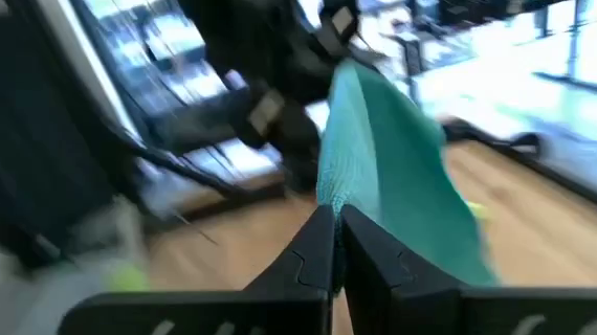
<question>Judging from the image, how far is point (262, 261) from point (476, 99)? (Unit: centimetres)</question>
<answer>303.7</answer>
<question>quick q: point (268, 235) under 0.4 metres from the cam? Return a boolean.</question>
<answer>False</answer>
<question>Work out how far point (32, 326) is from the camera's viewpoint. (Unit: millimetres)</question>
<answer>585</answer>
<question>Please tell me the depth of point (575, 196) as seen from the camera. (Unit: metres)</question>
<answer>0.510</answer>
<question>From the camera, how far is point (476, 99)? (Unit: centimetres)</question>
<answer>300.4</answer>
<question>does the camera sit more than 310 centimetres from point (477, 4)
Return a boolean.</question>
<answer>False</answer>
